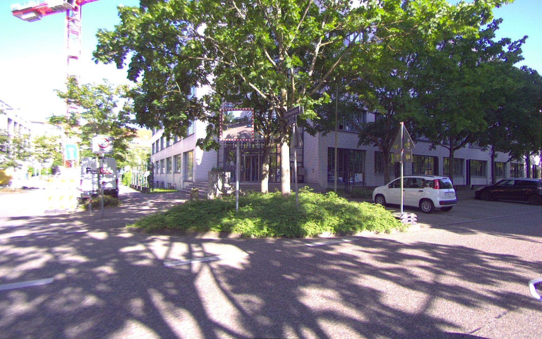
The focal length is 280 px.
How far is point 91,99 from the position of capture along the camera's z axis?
14756 mm

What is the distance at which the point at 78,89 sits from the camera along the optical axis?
45.5 feet

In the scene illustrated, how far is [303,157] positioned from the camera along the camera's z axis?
23899mm

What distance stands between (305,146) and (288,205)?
16265mm

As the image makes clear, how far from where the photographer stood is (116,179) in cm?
1749

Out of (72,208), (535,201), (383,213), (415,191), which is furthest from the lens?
(535,201)

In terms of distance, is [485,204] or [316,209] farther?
[485,204]

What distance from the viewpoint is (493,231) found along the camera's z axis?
295 inches

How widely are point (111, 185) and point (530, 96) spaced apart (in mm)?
27980

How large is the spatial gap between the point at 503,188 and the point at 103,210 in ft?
72.0

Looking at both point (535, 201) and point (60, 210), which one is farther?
point (535, 201)

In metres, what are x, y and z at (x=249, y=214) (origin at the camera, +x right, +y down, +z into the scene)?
(-0.65, 1.14, 7.62)

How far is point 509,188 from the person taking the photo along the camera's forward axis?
668 inches

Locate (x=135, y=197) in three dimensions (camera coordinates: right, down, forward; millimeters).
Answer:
(-8245, 1516, 16626)

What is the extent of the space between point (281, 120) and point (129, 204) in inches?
331

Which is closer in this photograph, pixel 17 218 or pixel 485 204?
pixel 17 218

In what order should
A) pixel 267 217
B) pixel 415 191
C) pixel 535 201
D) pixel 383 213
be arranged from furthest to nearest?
pixel 535 201 → pixel 415 191 → pixel 383 213 → pixel 267 217

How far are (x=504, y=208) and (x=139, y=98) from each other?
16.5 m

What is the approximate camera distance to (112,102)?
1514 cm

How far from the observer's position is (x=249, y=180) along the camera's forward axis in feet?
66.3

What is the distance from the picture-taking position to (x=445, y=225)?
324 inches

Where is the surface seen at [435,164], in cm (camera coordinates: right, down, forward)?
(1812, -71, 3089)

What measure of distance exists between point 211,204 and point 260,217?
1650 mm
